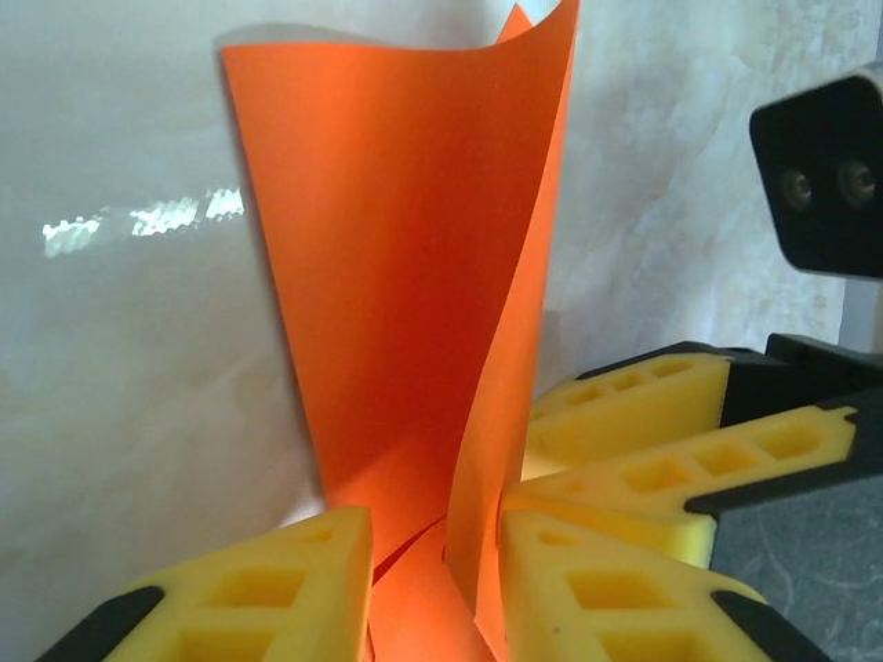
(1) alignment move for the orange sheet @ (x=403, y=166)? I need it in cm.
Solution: left by 0.6 centimetres, then up by 5.6 centimetres
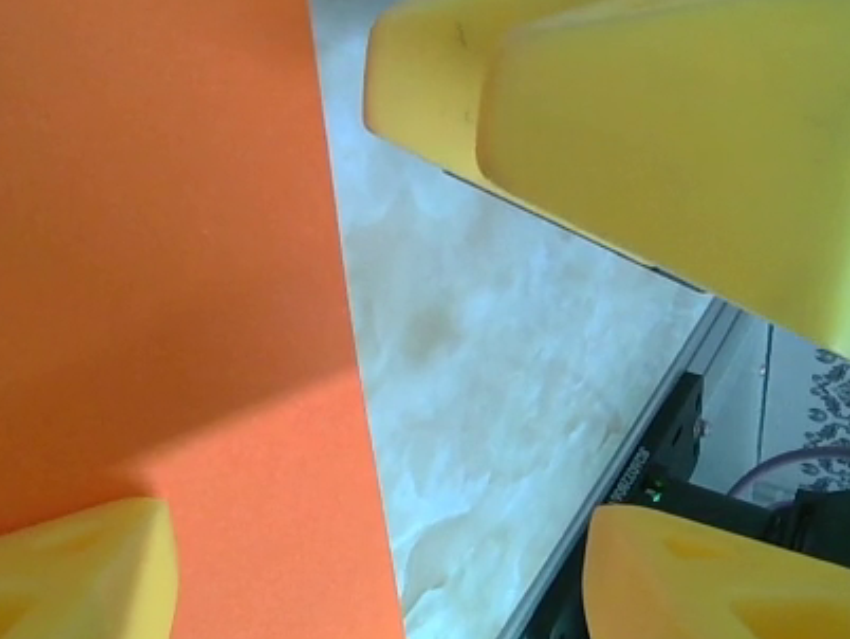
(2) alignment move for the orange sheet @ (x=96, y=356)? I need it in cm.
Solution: left by 3.0 centimetres, then up by 2.3 centimetres
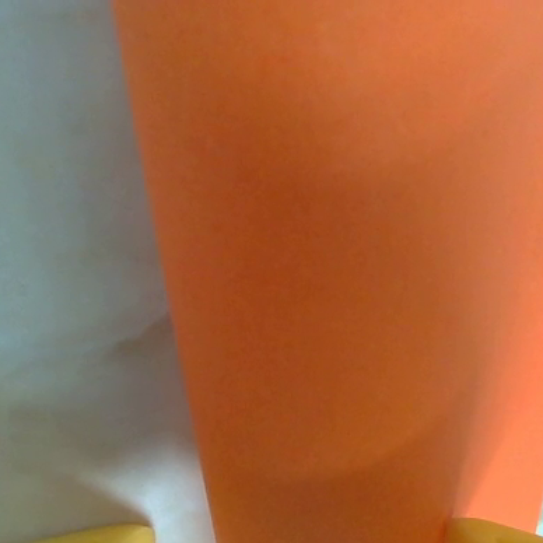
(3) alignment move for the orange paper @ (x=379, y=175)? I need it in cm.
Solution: right by 1.1 centimetres, then up by 5.9 centimetres
